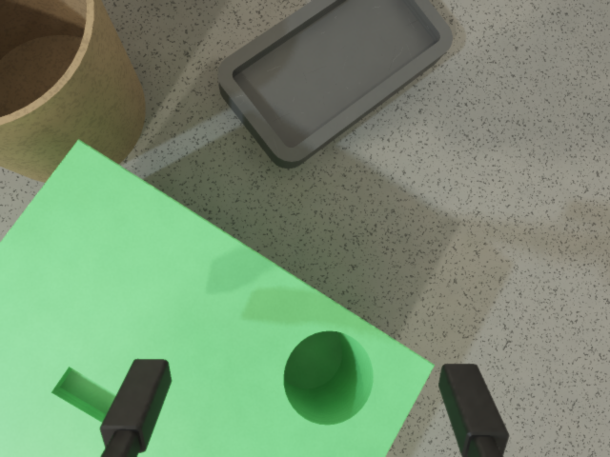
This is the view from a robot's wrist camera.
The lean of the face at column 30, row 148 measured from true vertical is 1 deg.
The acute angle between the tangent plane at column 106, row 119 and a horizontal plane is 89 deg.
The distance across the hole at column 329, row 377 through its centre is 32 mm.
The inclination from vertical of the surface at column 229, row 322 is 90 deg.
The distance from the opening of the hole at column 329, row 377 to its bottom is 49 mm.
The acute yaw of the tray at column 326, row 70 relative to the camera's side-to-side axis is 38 deg.
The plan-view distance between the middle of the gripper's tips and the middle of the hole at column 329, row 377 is 17 mm.
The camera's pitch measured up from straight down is 10 deg.
